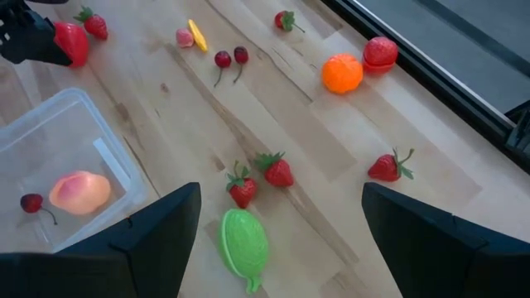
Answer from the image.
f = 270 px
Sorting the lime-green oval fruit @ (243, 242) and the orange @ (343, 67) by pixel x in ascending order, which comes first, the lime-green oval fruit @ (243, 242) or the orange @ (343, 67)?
the lime-green oval fruit
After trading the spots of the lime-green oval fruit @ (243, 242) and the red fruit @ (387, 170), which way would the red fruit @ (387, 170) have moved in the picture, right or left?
left
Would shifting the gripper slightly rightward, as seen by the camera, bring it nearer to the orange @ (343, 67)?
yes
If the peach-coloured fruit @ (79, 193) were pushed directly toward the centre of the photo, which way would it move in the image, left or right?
right
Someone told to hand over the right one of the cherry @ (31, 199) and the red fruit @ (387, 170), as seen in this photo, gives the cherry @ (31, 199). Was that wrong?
yes
